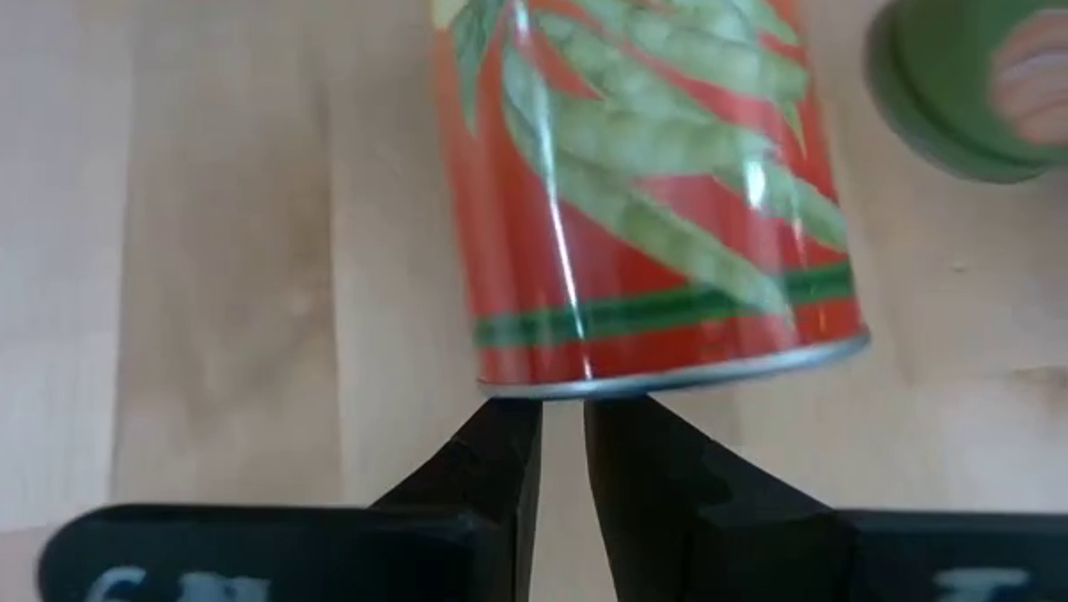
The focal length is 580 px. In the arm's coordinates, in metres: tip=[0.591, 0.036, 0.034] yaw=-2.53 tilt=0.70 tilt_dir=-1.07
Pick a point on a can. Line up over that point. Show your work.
Can: at (651, 222)
Where the gripper would land: (558, 387)
Offset right in the picture: about 0.006 m
Offset up in the picture: about 0.013 m
Picture right, in the arm's axes = (cos(yaw), sin(yaw)) = (cos(-2.53), sin(-2.53)) = (-0.819, -0.574)
Picture up, in the arm's axes = (-sin(yaw), cos(yaw)) = (0.574, -0.819)
Move = offset right * picture right + offset up * picture up = 0.006 * (-0.819, -0.574) + 0.013 * (0.574, -0.819) = (0.003, -0.014) m
New position = tip + move = (0.591, 0.036) + (0.003, -0.014) = (0.594, 0.022) m
Length of the move = sqrt(0.003^2 + (-0.014)^2) = 0.014 m
Lined up already (within 0.02 m)? 0.014 < 0.02, so yes
